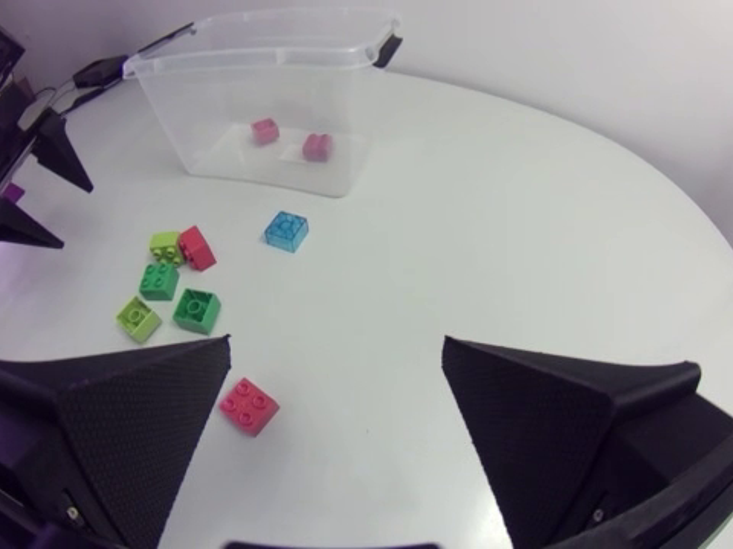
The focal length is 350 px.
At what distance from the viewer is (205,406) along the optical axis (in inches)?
3.27

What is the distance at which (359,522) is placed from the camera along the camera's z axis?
0.648ft

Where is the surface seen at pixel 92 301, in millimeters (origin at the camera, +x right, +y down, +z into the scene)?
(-295, 34, 291)

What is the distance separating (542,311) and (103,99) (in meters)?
1.041

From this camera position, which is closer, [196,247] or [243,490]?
[243,490]

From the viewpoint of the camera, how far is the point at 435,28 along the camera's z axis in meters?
0.513

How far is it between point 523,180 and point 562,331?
0.707ft

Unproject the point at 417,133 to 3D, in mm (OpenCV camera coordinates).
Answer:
(76, -201, 465)

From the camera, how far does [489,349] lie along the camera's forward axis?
82mm

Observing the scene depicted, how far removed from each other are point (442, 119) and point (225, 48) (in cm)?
34.4

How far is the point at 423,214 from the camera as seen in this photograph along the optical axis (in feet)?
1.207

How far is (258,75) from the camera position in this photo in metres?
0.255

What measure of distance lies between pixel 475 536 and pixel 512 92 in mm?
677

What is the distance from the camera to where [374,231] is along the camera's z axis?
352mm

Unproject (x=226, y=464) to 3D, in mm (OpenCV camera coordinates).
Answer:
(-101, 144, 216)

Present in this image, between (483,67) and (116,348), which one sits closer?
(116,348)

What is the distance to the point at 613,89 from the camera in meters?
0.450

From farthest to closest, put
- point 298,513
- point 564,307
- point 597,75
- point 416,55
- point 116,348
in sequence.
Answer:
1. point 416,55
2. point 597,75
3. point 564,307
4. point 116,348
5. point 298,513

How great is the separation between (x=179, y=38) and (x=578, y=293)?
0.557 m

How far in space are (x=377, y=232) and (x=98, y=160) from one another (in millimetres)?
510

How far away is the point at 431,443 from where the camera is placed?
0.767 feet

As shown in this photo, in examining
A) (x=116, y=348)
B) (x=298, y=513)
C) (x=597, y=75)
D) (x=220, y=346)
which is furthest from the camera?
(x=597, y=75)

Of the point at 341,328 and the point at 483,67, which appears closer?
the point at 341,328
